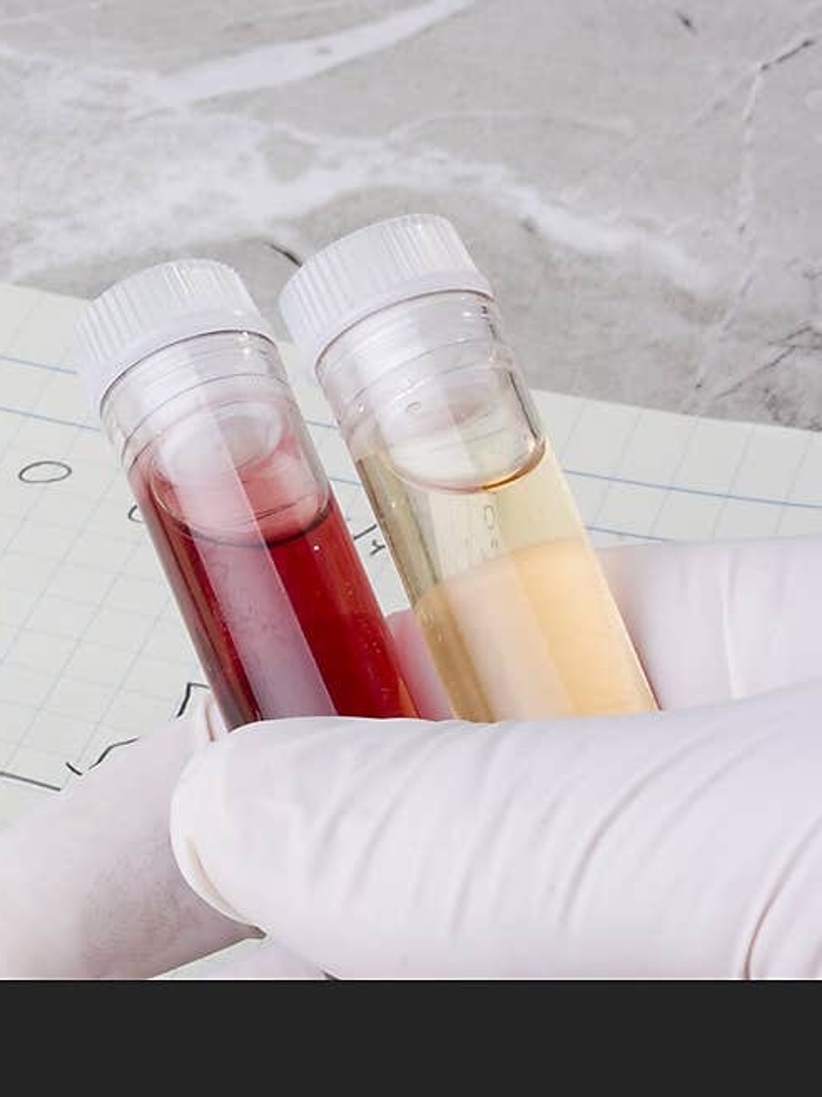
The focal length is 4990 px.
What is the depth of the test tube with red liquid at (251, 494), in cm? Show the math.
Edge pixels: (145, 269), (319, 715)
Physical size ≈ 3.7 cm
Size in pixels = √((319 - 145)² + (715 - 269)²) = 479 px
Distance from the camera = focal length · physical size / size in pixels = 4990 · 3.7 / 479 = 38.5 cm
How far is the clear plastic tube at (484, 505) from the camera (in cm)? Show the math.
Edge pixels: (392, 306), (557, 716)
Physical size ≈ 3.5 cm
Size in pixels = √((557 - 392)² + (716 - 306)²) = 442 px
Distance from the camera = focal length · physical size / size in pixels = 4990 · 3.5 / 442 = 39.5 cm
